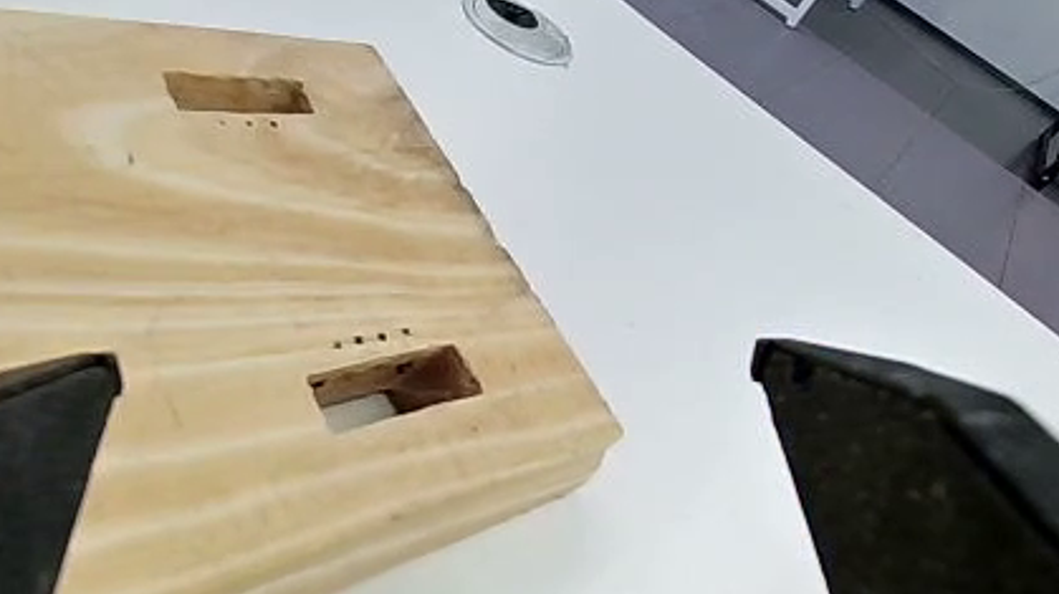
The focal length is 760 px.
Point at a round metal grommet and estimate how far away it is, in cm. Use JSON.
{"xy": [504, 18], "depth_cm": 40.0}
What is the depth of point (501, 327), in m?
0.20
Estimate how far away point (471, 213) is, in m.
0.23
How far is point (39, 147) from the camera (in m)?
0.18
